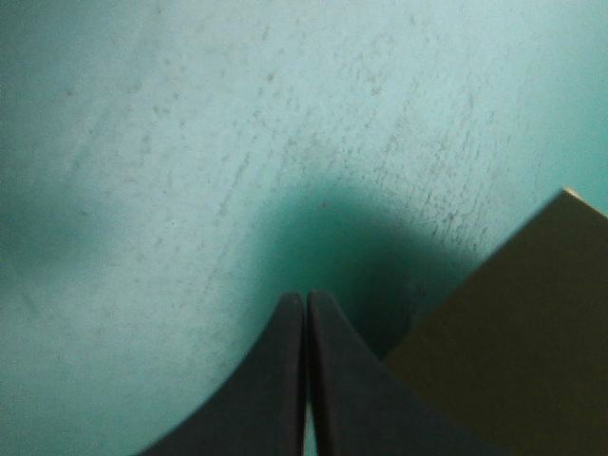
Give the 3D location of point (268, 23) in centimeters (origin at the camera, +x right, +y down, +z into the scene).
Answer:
(-1.6, -9.4, 24.3)

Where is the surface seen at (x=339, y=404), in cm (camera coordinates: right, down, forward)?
(0.6, 3.0, 7.0)

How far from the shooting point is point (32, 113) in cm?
19.0

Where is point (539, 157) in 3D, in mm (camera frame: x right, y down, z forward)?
(194, -39, 386)

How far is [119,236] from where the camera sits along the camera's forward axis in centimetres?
21.1

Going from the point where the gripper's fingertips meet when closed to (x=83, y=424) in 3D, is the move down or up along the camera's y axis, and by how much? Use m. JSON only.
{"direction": "down", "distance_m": 0.066}

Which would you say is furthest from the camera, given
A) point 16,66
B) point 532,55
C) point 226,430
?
point 532,55

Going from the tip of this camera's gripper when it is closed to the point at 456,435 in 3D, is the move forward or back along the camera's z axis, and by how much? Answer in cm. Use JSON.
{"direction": "back", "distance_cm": 5.9}

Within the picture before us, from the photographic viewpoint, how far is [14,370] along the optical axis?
19.3cm

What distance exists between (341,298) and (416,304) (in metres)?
0.066

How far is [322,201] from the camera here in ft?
0.892

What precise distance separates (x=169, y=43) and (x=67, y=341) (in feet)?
0.457

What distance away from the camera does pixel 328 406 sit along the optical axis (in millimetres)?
71

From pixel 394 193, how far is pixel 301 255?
79 mm

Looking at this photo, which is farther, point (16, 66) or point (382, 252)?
point (382, 252)

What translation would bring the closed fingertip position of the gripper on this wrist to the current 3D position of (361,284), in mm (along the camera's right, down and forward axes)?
(37, 19, 173)

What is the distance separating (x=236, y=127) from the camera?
0.238 m

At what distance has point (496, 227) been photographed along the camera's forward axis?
0.364 meters

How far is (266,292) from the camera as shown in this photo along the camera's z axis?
256 mm

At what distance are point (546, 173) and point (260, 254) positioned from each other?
27.2 cm

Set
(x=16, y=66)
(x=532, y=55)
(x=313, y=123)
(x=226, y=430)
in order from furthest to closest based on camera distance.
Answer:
1. (x=532, y=55)
2. (x=313, y=123)
3. (x=16, y=66)
4. (x=226, y=430)

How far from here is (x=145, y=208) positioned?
21.7 cm

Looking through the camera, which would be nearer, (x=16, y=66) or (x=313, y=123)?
(x=16, y=66)

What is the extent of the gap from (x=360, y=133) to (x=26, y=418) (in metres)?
0.218

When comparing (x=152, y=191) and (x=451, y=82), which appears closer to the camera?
(x=152, y=191)

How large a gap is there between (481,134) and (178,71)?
0.743 feet

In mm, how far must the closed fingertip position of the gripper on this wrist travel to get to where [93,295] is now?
127
